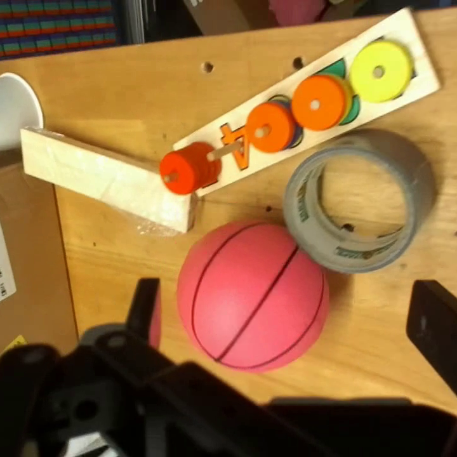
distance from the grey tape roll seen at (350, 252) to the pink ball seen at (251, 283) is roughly 7.6 cm
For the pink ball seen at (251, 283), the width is 10.7 cm.
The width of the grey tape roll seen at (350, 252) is 10.2 cm.
